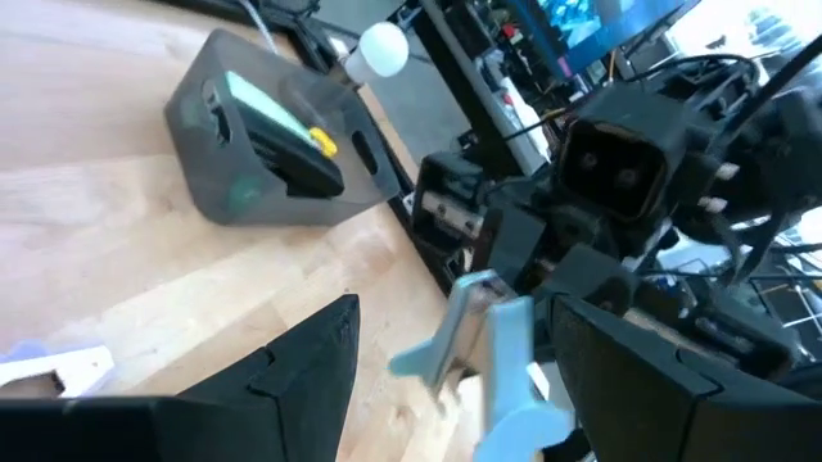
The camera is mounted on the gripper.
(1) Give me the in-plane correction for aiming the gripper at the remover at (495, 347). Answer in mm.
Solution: 11 millimetres right and 11 millimetres down
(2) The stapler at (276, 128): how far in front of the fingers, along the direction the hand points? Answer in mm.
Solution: ~272 millimetres
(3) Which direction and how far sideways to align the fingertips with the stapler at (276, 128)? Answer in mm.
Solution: 130 millimetres left
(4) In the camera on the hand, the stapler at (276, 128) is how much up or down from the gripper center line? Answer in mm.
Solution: 20 millimetres up
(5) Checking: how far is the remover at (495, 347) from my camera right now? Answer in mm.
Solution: ~111 millimetres
